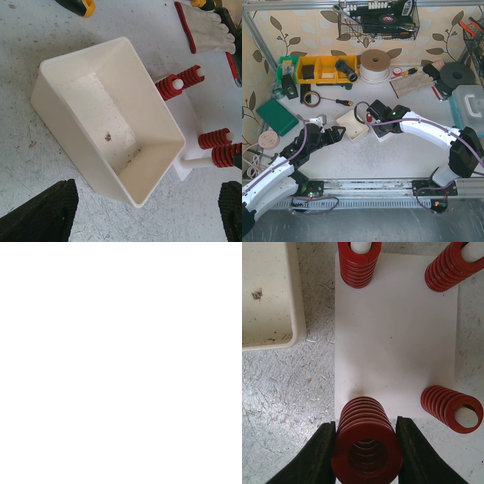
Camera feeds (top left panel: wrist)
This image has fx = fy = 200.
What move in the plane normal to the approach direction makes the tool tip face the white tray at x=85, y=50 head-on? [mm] left 58, up 55
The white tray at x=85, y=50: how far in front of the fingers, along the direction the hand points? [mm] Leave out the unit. 111
